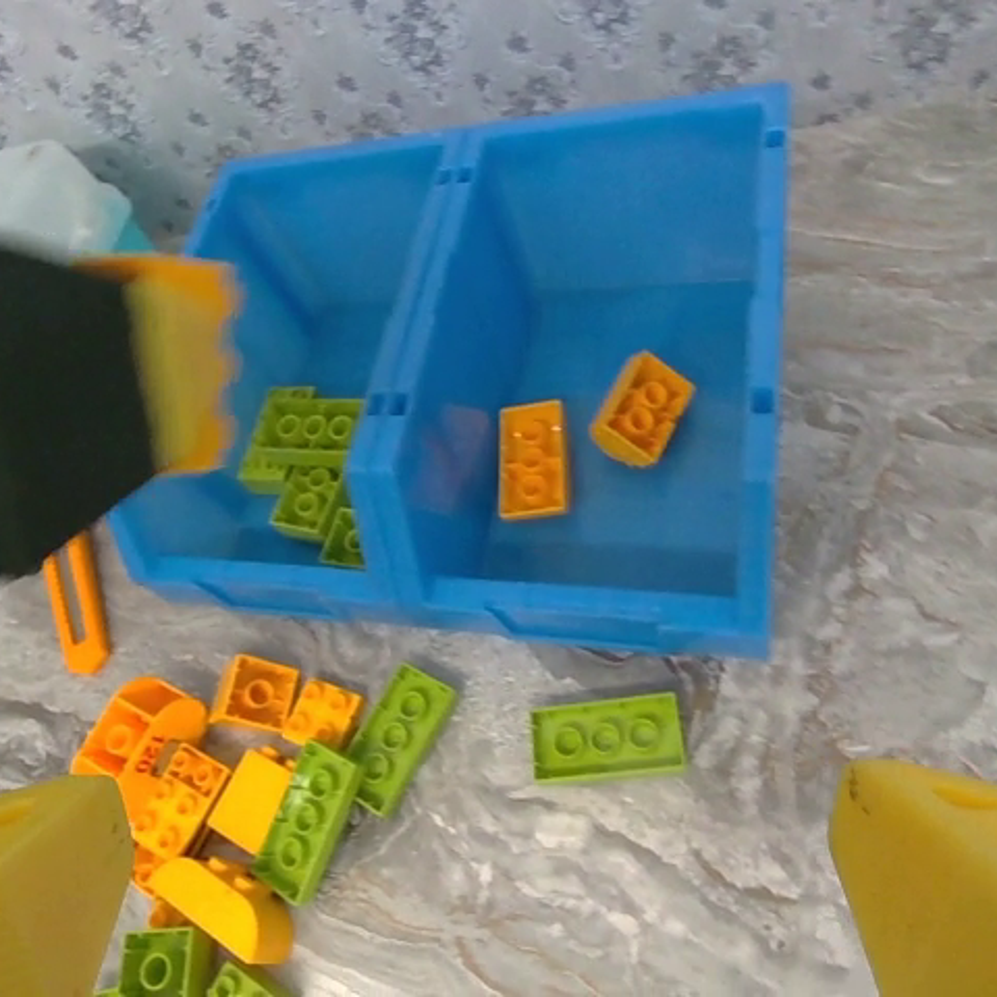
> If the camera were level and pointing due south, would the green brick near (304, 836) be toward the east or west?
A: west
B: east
B
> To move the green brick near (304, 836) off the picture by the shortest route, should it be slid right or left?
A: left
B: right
A
